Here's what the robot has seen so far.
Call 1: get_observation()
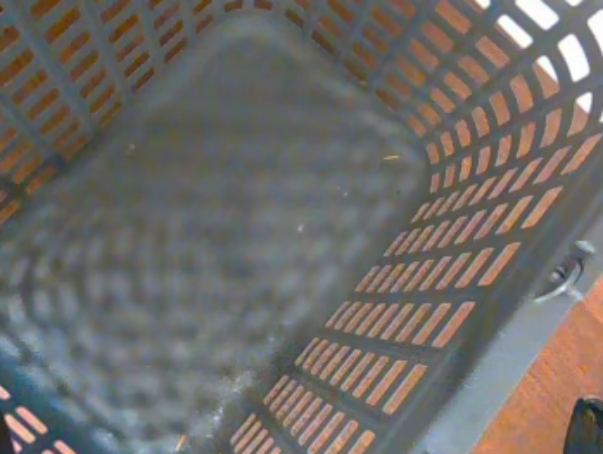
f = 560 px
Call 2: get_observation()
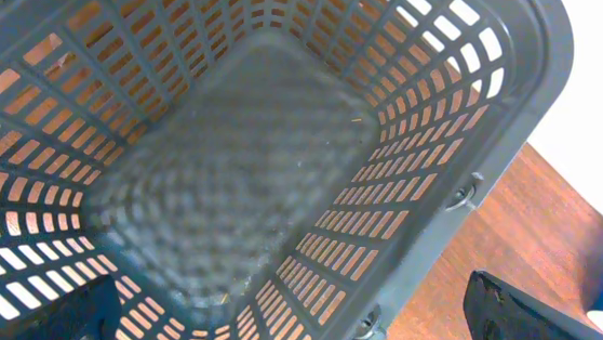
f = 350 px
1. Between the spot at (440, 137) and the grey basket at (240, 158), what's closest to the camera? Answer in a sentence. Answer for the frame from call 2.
In the depth comparison of the spot at (440, 137) and the grey basket at (240, 158), the closer one is the spot at (440, 137).
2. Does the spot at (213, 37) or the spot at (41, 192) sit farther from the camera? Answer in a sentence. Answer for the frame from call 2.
Depth comparison of the spot at (213, 37) and the spot at (41, 192): the farther is the spot at (213, 37).
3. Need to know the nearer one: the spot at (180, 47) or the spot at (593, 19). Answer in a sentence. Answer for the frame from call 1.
From the camera's viewpoint, the closer of the spot at (180, 47) and the spot at (593, 19) is the spot at (593, 19).
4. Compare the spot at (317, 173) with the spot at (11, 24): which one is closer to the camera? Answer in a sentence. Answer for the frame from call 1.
Of the spot at (317, 173) and the spot at (11, 24), the shallower in depth is the spot at (11, 24).
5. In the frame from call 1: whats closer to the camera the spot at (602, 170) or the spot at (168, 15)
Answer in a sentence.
Of the spot at (602, 170) and the spot at (168, 15), nearest the camera position is the spot at (602, 170).
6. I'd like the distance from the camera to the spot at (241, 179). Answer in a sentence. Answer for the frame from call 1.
The spot at (241, 179) appears at a camera distance of 46.8 centimeters.
